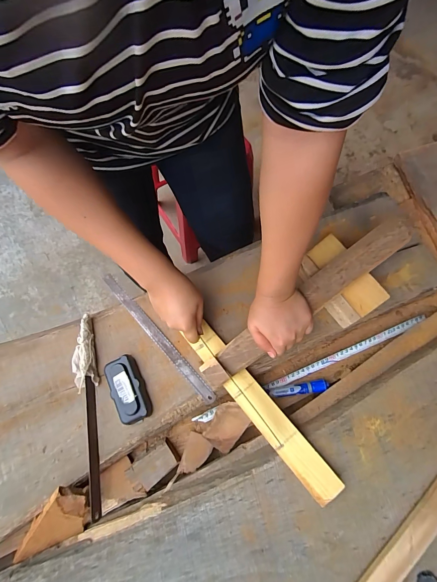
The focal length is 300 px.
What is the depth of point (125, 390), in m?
0.47
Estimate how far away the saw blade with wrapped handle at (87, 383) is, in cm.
47.6
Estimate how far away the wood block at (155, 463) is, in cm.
47.6
